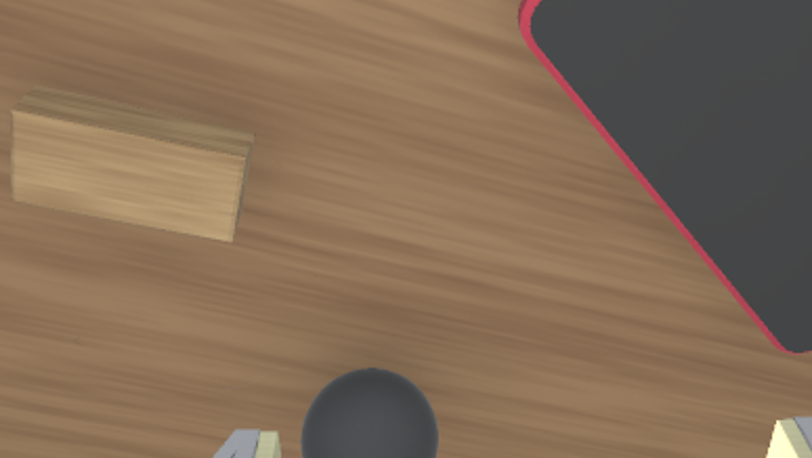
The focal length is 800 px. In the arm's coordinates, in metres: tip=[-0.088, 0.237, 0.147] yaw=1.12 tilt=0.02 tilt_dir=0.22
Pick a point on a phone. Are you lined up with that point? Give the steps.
Phone: at (762, 93)
Where the gripper would land: (468, 113)
Error right in the picture ≈ 0.070 m
Error up in the picture ≈ 0.008 m
Picture right, in the arm's axes = (cos(yaw), sin(yaw)) = (cos(1.12), sin(1.12)) = (0.436, 0.900)
Picture up, in the arm's axes = (-sin(yaw), cos(yaw)) = (-0.900, 0.436)
Move = error right × picture right + error up × picture up = 0.070 × (0.436, 0.900) + 0.008 × (-0.900, 0.436) = (0.023, 0.066) m
Goal = tip + move = (-0.088, 0.237) + (0.023, 0.066) = (-0.065, 0.303) m
Length of the move = √(0.023² + 0.066²) = 0.070 m
Lined up (within 0.02 m)? 0.070 ≥ 0.02, so no
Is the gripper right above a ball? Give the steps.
Ball: at (370, 440)
Where the gripper would land: (468, 113)
Error right in the picture ≈ -0.027 m
Error up in the picture ≈ -0.079 m
Picture right, in the arm's axes = (cos(yaw), sin(yaw)) = (cos(1.12), sin(1.12)) = (0.436, 0.900)
Picture up, in the arm's axes = (-sin(yaw), cos(yaw)) = (-0.900, 0.436)
Move = error right × picture right + error up × picture up = -0.027 × (0.436, 0.900) + (-0.079) × (-0.900, 0.436) = (0.059, -0.059) m
Goal = tip + move = (-0.088, 0.237) + (0.059, -0.059) = (-0.029, 0.178) m
Length of the move = √(0.059² + (-0.059)²) = 0.083 m
Lined up (within 0.02 m)? 0.083 ≥ 0.02, so no
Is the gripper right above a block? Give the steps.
Block: at (129, 164)
Where the gripper would land: (468, 113)
Error right in the picture ≈ -0.081 m
Error up in the picture ≈ -0.004 m
Picture right, in the arm's axes = (cos(yaw), sin(yaw)) = (cos(1.12), sin(1.12)) = (0.436, 0.900)
Picture up, in the arm's axes = (-sin(yaw), cos(yaw)) = (-0.900, 0.436)
Move = error right × picture right + error up × picture up = -0.081 × (0.436, 0.900) + (-0.004) × (-0.900, 0.436) = (-0.032, -0.075) m
Goal = tip + move = (-0.088, 0.237) + (-0.032, -0.075) = (-0.120, 0.162) m
Length of the move = √((-0.032)² + (-0.075)²) = 0.082 m
Lined up (within 0.02 m)? 0.082 ≥ 0.02, so no
